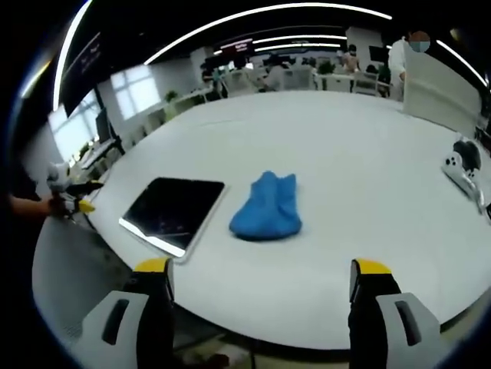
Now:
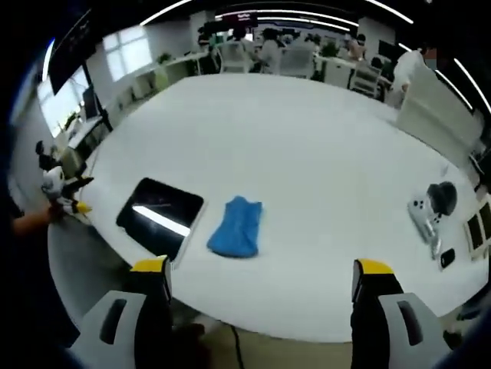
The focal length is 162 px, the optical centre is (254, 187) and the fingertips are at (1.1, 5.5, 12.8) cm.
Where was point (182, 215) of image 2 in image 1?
[198, 204]
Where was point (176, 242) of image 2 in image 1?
[188, 232]
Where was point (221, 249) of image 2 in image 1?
[248, 230]
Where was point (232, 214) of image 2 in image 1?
[261, 190]
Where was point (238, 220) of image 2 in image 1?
[269, 194]
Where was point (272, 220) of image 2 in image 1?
[309, 193]
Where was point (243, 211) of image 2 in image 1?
[274, 185]
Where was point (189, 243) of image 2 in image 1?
[205, 229]
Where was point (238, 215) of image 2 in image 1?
[269, 189]
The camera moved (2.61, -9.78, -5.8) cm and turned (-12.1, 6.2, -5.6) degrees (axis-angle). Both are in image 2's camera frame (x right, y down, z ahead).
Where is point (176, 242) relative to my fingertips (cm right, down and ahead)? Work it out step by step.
Match in image 1: (188, 232)
Lens distortion: too large to triangulate
Depth by eye ≈ 27.7 cm
Right of the camera ≈ -15.2 cm
Down from the camera ≈ 10.7 cm
Offset = (right, down, depth) - fingertips = (-15.2, 10.7, 27.7) - (1.1, 5.5, 12.8) = (-16.3, 5.2, 14.9) cm
Between the fingers? no
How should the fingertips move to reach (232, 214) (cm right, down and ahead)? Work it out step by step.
Match in image 1: (261, 190)
Lens distortion: small
Corrected for the turn = (261, 190) rotated by (12.1, -6.2, 5.6) degrees = (245, 155)
Parallax in y = 155 - 214 = -59 px
Pixels from centre = 155 - 187 = -32 px
Depth = (focal length * move down - pixels from centre * move ahead) / parallax = (162 * (-9.78) - (-32) * (-5.8)) / (-59) = (-1584.36 - 185.6) / (-59) = -1769.96 / (-59) = 30.0 cm
Right of the camera = (x - centre x) * depth / focal length = (232 - 254) * 30.0 / 162 = -4.1 cm
Down from the camera = (y - centre y) * depth / focal length = (214 - 187) * 30.0 / 162 = 5.0 cm
Offset = (right, down, depth) - fingertips = (-4.1, 5.0, 30.0) - (1.1, 5.5, 12.8) = (-5.2, -0.5, 17.2) cm
Between the fingers? no
